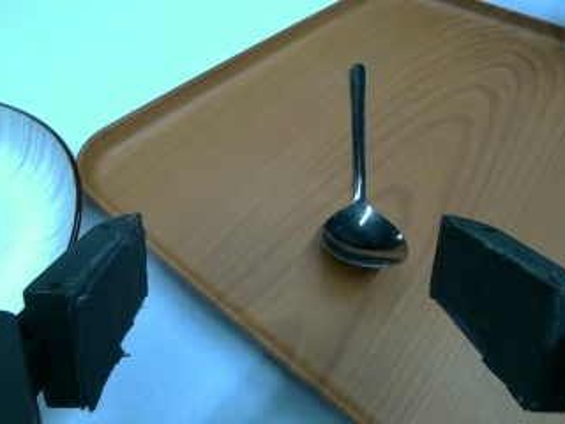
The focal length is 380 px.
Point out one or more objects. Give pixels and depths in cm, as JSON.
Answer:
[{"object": "spoon", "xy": [361, 212], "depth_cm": 16.9}]

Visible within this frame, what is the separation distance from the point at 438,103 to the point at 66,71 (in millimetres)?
263

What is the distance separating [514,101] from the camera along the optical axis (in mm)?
279

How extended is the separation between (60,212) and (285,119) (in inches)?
5.60

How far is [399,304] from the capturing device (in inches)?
6.62

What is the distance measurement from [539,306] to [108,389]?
0.450 feet

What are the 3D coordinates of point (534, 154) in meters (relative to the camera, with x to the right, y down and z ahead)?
(0.152, -0.035, 0.242)

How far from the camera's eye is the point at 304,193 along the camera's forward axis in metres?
0.205

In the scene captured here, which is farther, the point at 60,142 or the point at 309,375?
the point at 60,142

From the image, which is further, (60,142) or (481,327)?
(60,142)

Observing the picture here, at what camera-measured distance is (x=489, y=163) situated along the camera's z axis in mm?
233

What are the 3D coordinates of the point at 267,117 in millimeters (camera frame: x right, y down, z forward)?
(-10, -60, 244)

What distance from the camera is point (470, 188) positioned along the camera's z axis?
218 millimetres

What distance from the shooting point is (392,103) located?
0.869 feet

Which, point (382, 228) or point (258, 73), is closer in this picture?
point (382, 228)

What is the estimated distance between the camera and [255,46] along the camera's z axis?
0.920 feet

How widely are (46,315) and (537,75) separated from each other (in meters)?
0.360

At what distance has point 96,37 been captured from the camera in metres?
0.294
